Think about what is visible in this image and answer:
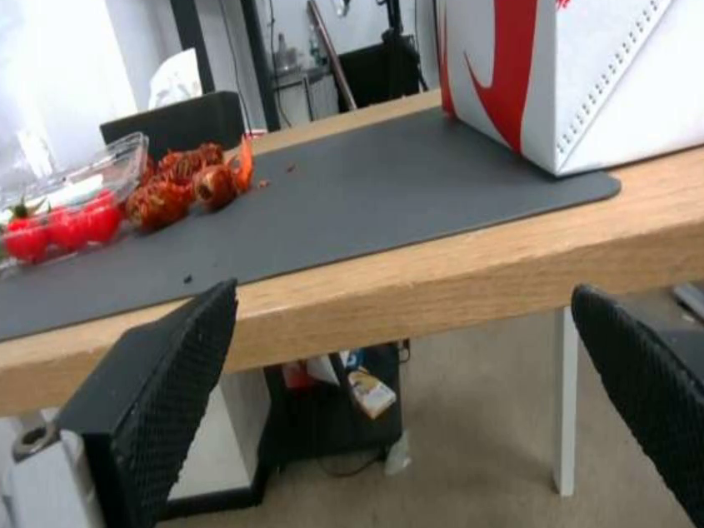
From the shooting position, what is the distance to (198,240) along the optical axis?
30.8 centimetres

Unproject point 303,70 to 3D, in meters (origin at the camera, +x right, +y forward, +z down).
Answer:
(-0.221, 1.912, -0.677)

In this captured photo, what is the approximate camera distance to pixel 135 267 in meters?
0.29

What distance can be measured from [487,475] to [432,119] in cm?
84.0

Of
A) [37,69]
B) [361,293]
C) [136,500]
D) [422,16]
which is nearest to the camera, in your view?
[136,500]

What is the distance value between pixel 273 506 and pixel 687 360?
1.23 meters

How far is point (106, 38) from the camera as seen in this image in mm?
798

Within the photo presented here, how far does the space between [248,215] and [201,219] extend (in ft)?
0.18

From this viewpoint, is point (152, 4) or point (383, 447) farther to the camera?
point (383, 447)

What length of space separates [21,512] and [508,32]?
0.28 meters

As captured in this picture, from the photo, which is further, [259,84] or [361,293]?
[259,84]

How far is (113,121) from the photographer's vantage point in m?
0.74

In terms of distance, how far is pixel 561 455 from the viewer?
922 mm

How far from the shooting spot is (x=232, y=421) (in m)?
1.12

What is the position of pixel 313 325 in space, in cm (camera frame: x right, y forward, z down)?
(-1.7, 18.9, 2.2)

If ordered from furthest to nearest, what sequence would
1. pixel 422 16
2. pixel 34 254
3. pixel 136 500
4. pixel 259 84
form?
pixel 422 16 → pixel 259 84 → pixel 34 254 → pixel 136 500

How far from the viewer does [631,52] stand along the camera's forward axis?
0.20m

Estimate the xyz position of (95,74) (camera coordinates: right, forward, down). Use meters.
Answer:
(-0.490, 0.799, -0.272)

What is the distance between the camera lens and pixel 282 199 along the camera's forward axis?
348mm

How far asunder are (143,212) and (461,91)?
291 mm

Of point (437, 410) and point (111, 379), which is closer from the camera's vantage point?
point (111, 379)

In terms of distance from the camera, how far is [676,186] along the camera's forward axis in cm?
18.5

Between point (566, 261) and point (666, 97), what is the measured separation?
0.325 ft
